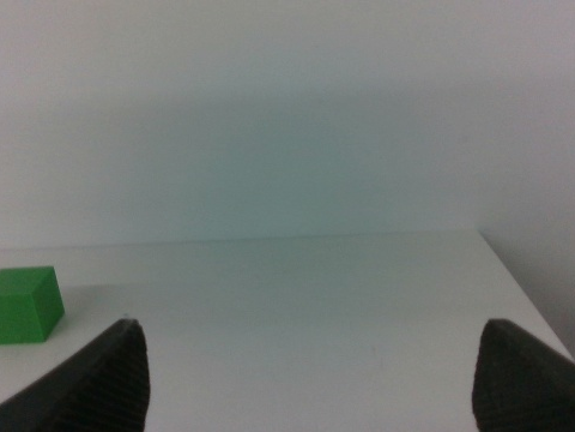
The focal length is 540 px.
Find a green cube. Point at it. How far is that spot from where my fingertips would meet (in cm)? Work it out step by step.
Where the fingertips would meet: pixel (308, 365), depth ≈ 11.9 cm
Green cube: pixel (17, 300), depth ≈ 47.1 cm
Forward = object depth - fingertip depth = 47.1 - 11.9 = 35.2 cm
Right of the fingertips ≈ -23.0 cm
Down from the fingertips ≈ 3.9 cm
Total distance = sqrt(forward^2 + right^2 + down^2) = sqrt(35.2^2 + (-23.0)^2 + 3.9^2) = 42.2 cm
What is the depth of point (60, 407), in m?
0.081
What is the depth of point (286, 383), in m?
0.420
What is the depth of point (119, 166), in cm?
62.6
